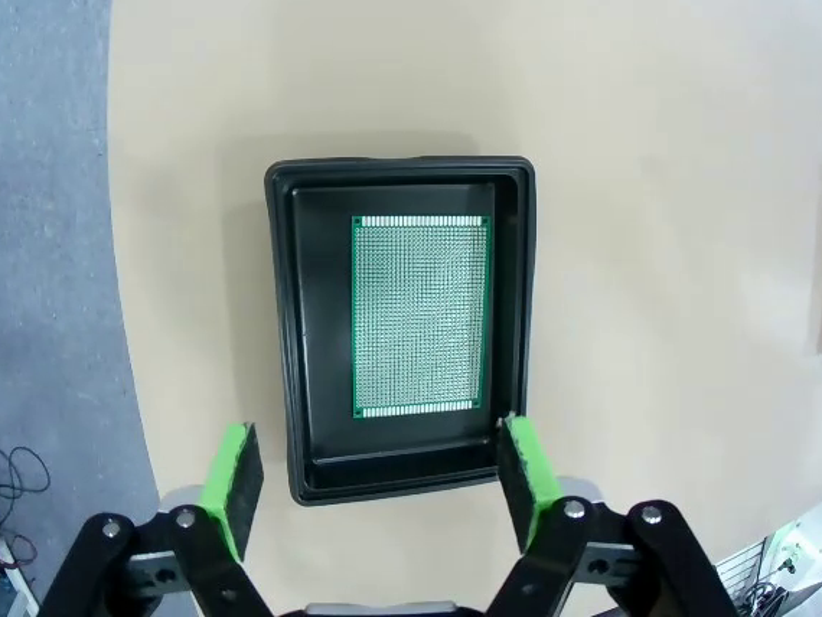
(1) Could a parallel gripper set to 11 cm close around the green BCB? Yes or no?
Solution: Yes
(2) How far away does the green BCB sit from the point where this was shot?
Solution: Approximately 29.6 cm
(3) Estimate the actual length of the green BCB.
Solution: Approximately 11.9 cm
